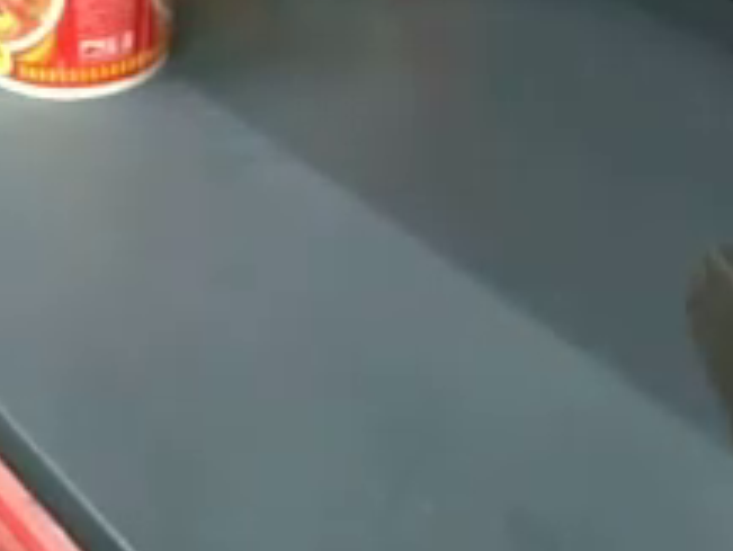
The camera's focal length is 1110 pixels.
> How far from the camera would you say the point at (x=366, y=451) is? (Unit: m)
0.263 meters
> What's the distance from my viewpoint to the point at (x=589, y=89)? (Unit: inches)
15.2 inches
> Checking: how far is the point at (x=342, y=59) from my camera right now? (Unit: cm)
38.8 centimeters
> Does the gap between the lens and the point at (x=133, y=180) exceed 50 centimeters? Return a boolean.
false
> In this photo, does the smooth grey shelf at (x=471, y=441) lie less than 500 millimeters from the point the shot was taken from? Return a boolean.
true
